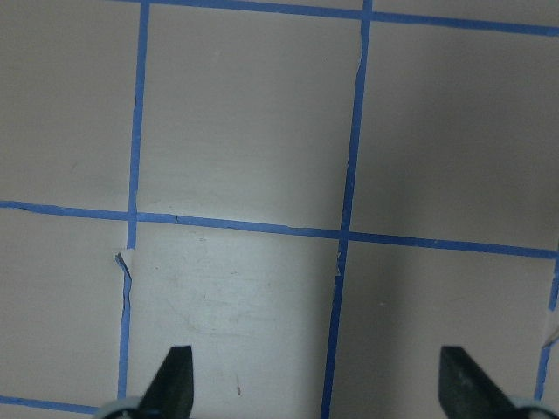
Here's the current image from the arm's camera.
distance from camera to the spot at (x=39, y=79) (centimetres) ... 45.1
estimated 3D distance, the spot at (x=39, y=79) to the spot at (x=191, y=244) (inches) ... 9.9
